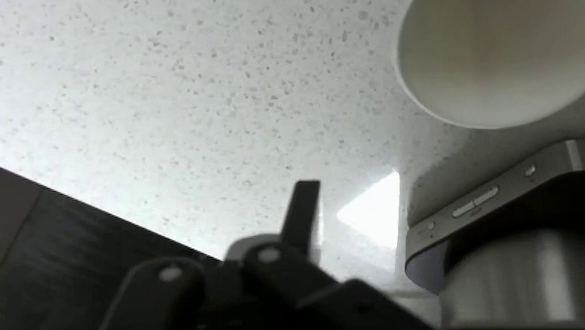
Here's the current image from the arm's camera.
* **the spot at x=327, y=169 camera range (inches):** 15.5
* **the spot at x=427, y=137 vs the spot at x=136, y=151 farther:** spot at x=136, y=151
* **distance from camera to the spot at x=497, y=284 (inches):** 13.3
* **measured depth of the spot at x=446, y=224 (inches):** 14.4
* **3D dist the spot at x=549, y=137 to the spot at x=497, y=284 (inches):** 3.9
* **the spot at x=572, y=248 observed depth (inches):** 12.9
* **Euclidean distance the spot at x=446, y=224 to the spot at x=136, y=151 (inches):** 8.9
* **direct distance the spot at x=427, y=137–the spot at x=572, y=248 (inches):** 4.6
